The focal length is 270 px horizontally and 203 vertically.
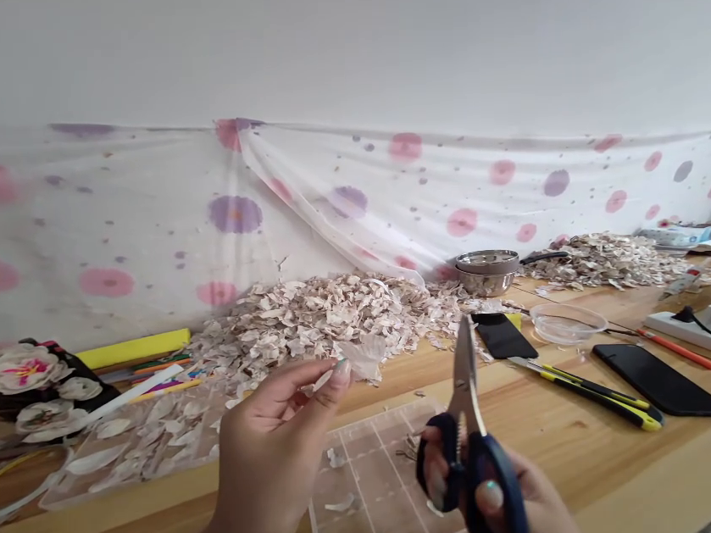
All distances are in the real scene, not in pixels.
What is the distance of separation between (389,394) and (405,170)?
0.582 metres

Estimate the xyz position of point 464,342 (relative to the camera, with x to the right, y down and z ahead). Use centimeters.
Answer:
(7.7, 7.1, 17.5)

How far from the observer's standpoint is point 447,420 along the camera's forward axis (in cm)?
17.0

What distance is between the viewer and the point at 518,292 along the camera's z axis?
0.678m

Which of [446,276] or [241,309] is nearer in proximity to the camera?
[241,309]

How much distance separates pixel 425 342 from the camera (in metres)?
0.494

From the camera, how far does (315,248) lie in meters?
0.613

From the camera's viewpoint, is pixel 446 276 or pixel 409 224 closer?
pixel 409 224

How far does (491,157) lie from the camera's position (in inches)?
25.46

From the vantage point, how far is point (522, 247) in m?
0.809

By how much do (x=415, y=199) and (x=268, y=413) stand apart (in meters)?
0.607

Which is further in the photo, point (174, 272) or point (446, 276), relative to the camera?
point (446, 276)

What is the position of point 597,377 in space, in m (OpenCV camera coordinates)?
(0.368, 0.223, 0.358)

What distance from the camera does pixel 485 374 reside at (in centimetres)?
39.2

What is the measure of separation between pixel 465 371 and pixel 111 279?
648 mm

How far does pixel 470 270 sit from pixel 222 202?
58.1 centimetres

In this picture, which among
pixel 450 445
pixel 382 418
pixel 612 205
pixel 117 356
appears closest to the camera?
pixel 450 445

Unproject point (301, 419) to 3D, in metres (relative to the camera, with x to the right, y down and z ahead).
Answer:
(-0.031, 0.117, 0.146)

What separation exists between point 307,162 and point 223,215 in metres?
0.207

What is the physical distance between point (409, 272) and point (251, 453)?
0.558m

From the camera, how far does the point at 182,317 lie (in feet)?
1.950

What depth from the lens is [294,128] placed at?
520 millimetres

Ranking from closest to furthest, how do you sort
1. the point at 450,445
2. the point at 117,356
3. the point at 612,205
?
1. the point at 450,445
2. the point at 117,356
3. the point at 612,205
